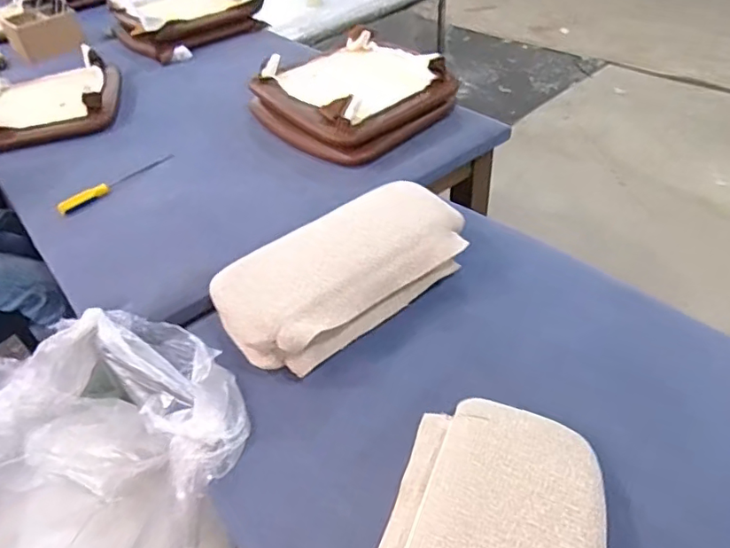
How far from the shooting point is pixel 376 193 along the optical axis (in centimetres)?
99.9

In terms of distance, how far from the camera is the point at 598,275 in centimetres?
96.5

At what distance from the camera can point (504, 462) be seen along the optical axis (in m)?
0.670

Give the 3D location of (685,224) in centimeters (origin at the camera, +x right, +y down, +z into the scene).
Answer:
(142.1, -21.8, 235.9)

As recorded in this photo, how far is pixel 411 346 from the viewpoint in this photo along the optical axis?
889 millimetres

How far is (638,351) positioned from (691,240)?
71.47 inches

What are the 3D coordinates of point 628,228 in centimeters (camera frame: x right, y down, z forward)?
(123.1, -21.3, 248.4)

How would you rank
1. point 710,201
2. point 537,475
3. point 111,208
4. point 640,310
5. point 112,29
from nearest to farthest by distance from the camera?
point 537,475 → point 640,310 → point 111,208 → point 112,29 → point 710,201

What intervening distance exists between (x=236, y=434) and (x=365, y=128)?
0.743 metres

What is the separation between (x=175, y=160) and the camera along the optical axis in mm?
1373

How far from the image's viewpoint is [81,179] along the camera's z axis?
134.3 cm

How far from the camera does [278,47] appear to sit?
2056mm

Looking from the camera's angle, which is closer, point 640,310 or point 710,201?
point 640,310

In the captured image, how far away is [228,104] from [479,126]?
1147 millimetres

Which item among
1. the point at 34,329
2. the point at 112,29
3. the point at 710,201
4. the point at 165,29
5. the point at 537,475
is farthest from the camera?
the point at 710,201

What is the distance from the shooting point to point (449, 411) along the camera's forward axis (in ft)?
2.604

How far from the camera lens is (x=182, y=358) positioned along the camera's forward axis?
36.38 inches

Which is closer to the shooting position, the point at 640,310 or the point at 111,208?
the point at 640,310

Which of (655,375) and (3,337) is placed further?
(3,337)

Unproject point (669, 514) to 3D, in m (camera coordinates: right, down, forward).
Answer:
(0.396, 0.313, 0.692)

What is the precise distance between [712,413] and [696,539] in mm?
177

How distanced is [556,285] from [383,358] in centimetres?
34.0

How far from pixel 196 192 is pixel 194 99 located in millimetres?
865
